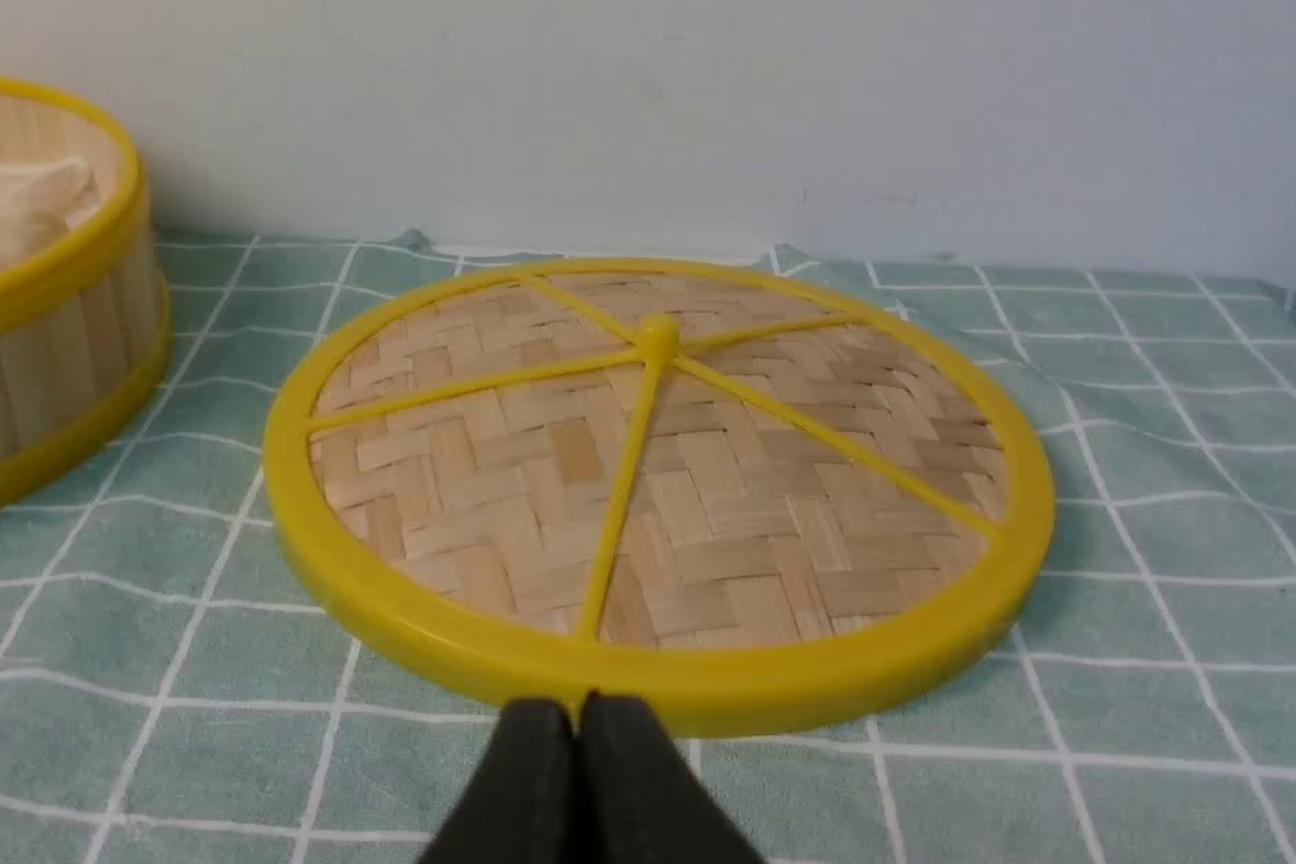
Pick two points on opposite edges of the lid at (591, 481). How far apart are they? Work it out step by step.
Physical size ≈ 24.6 cm
Opposite edges: (267, 426), (1043, 558)
Apparent size = √((1043 - 267)² + (558 - 426)²) = 787 px
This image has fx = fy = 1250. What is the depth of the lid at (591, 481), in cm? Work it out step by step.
Depth = focal length · physical size / apparent size = 1250 · 24.6 / 787 = 39.1 cm
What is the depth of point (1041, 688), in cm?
34.4
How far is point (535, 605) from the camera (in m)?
0.342
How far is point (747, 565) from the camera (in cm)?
35.1
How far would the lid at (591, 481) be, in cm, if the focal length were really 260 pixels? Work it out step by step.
Depth = focal length · physical size / apparent size = 260 · 24.6 / 787 = 8.1 cm
